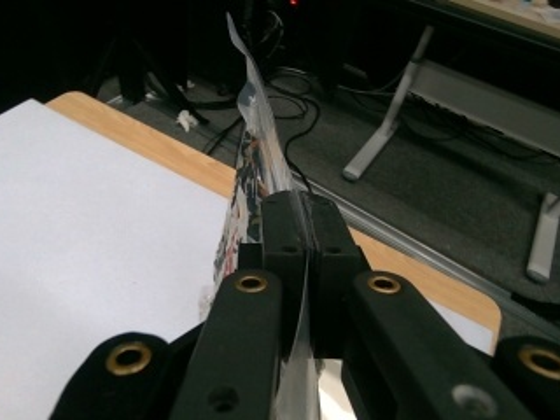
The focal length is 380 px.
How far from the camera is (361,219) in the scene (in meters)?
1.40

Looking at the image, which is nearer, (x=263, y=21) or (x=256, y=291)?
(x=256, y=291)

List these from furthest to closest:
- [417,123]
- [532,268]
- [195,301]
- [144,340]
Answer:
[417,123] → [532,268] → [195,301] → [144,340]

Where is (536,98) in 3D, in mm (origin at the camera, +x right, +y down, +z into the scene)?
(920, -400, 1402)

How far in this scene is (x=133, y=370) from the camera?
2.15 inches

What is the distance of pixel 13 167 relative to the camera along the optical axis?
0.53 m

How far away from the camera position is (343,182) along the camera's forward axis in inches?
59.74

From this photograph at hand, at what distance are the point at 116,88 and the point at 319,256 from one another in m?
1.85

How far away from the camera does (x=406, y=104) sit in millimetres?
1939

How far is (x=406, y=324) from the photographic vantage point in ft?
0.20

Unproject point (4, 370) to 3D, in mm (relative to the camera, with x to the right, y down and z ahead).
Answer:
(-275, 160, 364)

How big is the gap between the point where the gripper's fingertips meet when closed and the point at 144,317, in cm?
35.9

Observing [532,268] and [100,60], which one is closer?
[532,268]

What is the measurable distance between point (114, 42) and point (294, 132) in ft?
2.66

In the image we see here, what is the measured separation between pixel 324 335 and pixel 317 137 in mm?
1644

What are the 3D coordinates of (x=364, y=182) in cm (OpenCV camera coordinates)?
(33.6, -10.8, 153.4)

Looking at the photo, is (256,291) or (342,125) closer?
(256,291)

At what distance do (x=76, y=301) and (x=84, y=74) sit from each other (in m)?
1.35

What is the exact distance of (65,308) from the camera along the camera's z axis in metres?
0.41

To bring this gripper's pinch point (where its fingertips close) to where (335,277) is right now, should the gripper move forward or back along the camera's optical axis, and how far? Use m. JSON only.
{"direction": "back", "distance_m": 0.032}

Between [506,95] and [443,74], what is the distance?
23.0 centimetres

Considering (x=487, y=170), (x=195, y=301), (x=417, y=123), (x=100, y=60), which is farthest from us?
(x=417, y=123)

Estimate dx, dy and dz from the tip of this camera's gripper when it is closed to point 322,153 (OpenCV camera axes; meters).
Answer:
(0.176, -0.247, 1.507)

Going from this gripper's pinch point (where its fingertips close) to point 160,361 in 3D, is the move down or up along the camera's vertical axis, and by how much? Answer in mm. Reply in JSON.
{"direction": "down", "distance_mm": 16}

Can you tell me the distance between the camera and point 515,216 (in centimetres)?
153.2

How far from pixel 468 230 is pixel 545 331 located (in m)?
0.40

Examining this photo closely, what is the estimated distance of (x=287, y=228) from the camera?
0.09 meters
